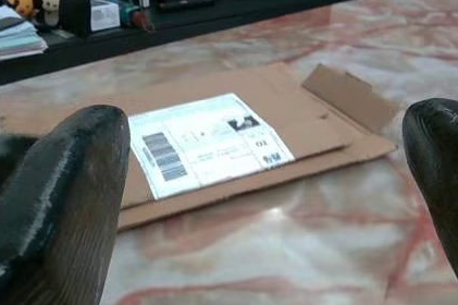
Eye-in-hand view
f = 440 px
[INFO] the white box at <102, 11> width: 75 millimetres
